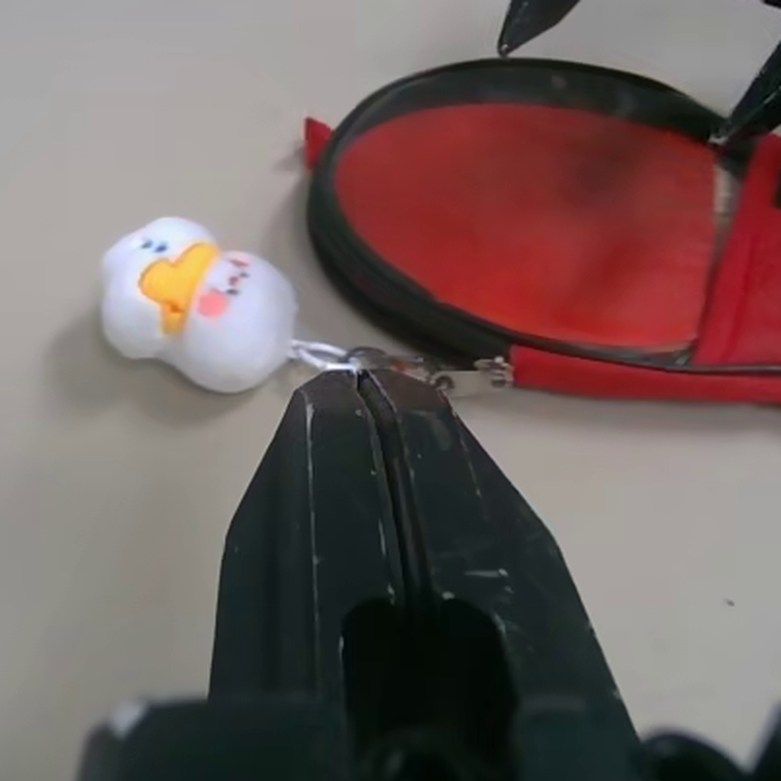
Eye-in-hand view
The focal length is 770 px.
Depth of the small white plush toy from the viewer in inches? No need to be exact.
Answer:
9 inches.
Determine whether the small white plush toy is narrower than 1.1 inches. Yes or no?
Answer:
No.
